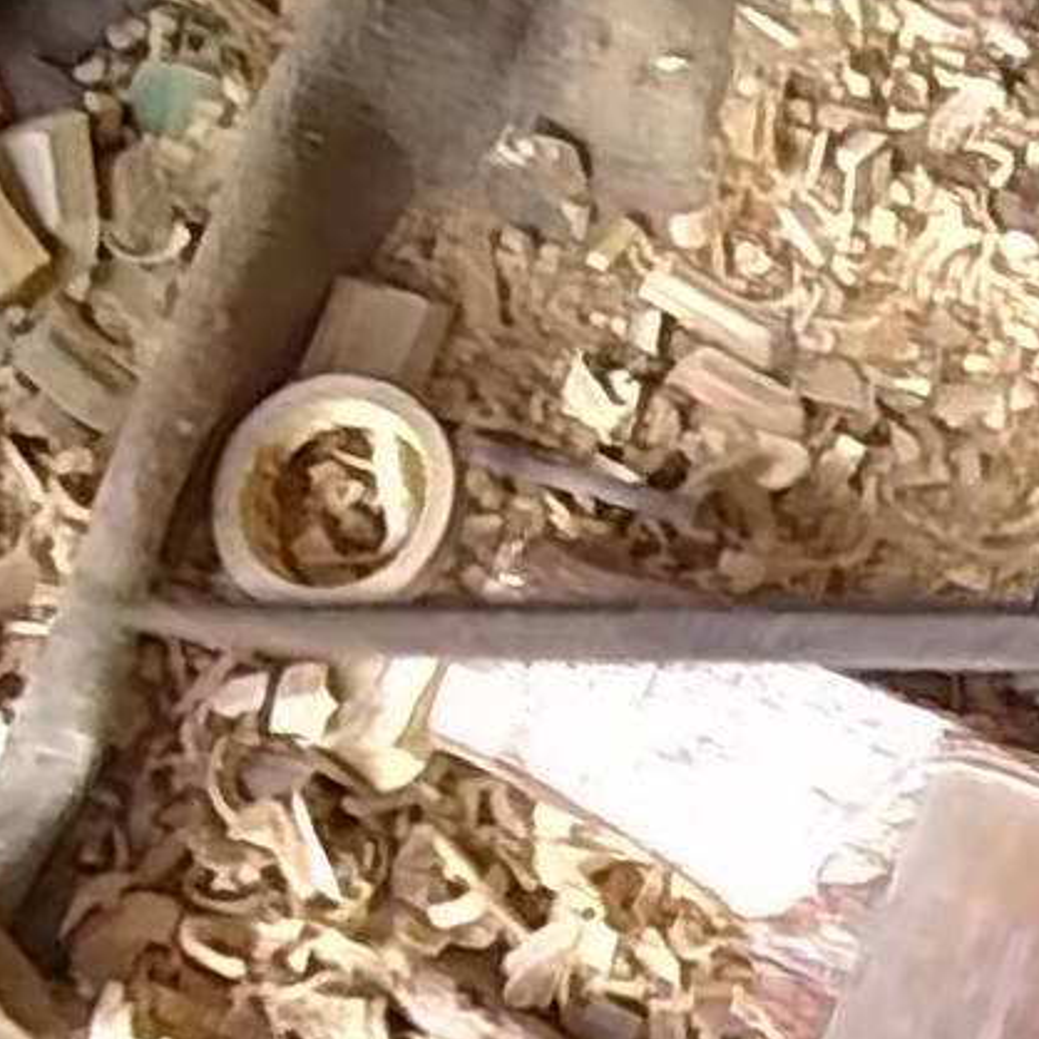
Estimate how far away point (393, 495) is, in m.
0.529
